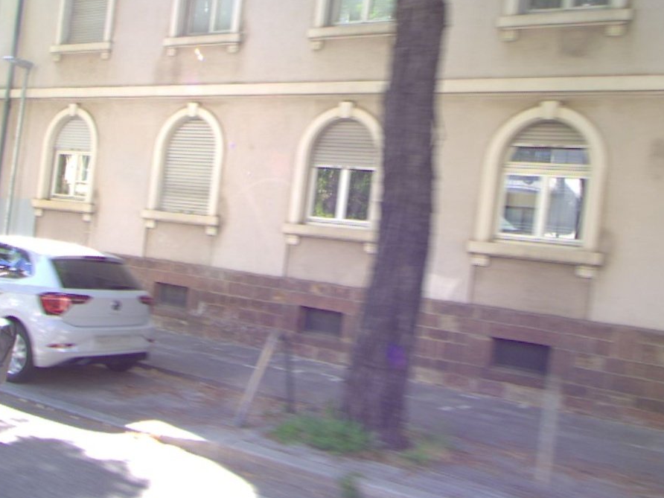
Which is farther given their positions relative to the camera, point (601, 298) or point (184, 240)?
point (184, 240)

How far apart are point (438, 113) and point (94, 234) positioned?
9347mm

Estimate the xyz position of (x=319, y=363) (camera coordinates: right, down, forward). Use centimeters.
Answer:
(-20, 168, 1116)

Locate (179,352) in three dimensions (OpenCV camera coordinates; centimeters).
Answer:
(-225, 146, 1066)

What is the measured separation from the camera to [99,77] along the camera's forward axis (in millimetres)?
14080

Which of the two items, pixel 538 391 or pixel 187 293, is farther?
pixel 187 293

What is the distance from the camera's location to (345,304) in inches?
434

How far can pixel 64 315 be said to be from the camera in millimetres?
7427

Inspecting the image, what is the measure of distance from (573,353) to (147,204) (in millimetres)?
7745

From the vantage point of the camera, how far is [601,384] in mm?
9223

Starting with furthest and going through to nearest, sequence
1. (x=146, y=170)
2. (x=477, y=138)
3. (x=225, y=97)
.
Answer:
(x=146, y=170), (x=225, y=97), (x=477, y=138)

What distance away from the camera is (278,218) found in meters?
11.8

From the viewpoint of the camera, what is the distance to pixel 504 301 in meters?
9.98

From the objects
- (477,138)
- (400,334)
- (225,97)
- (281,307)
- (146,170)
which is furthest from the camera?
(146,170)

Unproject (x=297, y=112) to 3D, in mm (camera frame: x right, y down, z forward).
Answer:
(-572, -2101, 11797)

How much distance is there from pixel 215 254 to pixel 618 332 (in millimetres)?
6419

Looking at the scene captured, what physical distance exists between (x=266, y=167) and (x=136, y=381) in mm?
4637

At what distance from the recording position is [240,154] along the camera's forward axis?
12.3 metres

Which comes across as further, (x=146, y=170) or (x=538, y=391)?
(x=146, y=170)

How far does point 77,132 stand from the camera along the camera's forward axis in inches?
569

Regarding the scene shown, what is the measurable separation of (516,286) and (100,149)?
27.1 ft

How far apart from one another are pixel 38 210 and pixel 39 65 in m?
2.88

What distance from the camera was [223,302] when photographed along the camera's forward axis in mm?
12119
